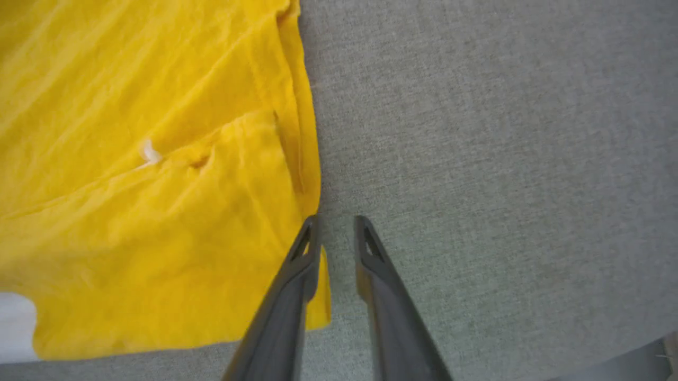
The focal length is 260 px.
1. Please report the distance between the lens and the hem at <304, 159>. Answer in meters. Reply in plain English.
0.116m or so.
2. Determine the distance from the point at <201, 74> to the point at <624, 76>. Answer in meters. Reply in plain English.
Approximately 0.204m.
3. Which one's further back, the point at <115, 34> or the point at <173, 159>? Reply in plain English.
The point at <115, 34> is the more distant one.
